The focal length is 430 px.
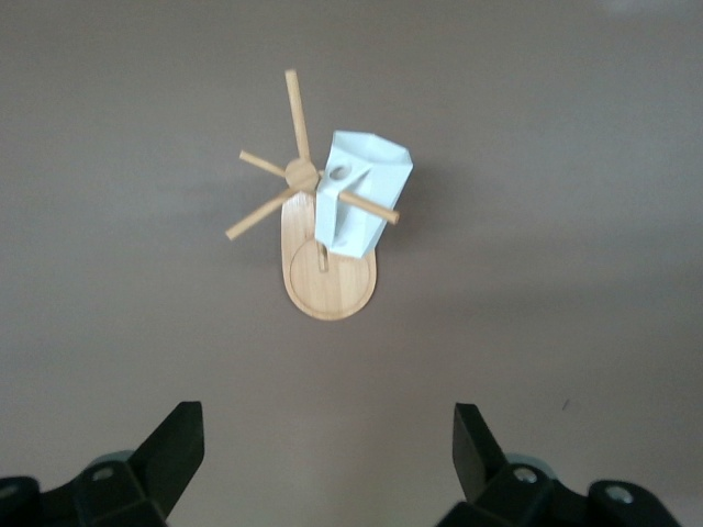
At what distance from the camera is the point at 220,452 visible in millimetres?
673

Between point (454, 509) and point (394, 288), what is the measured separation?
1.832ft

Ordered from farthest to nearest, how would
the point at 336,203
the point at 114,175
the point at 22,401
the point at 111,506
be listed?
1. the point at 22,401
2. the point at 114,175
3. the point at 336,203
4. the point at 111,506

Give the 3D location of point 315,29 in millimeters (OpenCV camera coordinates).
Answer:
(-56, -339, 599)

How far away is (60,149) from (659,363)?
962 millimetres

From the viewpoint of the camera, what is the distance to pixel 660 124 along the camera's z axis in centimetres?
61.6

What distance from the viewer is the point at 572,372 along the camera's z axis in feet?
2.165

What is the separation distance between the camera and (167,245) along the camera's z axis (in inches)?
24.98

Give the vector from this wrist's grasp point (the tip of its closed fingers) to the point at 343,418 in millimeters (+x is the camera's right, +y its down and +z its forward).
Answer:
(-8, 174, 503)

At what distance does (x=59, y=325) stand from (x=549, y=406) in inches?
30.35

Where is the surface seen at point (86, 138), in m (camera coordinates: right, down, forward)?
(-0.392, -0.189, 0.615)

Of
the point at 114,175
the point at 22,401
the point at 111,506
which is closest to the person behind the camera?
the point at 111,506

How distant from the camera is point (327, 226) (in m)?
0.402

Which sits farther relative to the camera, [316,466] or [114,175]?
[316,466]

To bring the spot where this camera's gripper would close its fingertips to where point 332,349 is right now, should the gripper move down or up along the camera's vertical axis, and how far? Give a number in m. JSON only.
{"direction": "down", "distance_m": 0.063}

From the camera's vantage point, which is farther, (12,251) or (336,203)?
(12,251)

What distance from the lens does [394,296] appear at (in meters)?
0.645

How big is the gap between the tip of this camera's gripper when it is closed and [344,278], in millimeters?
468

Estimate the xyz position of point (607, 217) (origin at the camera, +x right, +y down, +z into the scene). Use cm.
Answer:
(37.8, -7.5, 63.2)

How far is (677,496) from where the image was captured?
2.243 ft

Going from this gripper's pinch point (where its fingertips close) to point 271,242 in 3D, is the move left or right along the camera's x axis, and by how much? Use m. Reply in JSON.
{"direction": "left", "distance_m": 0.113}

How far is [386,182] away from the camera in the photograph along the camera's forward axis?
39.2 centimetres

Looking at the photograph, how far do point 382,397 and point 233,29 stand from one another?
1.924ft

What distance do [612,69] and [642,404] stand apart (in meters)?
0.511

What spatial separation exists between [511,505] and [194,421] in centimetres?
10.3

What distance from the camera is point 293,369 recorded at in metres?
0.657

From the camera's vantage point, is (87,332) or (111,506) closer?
(111,506)
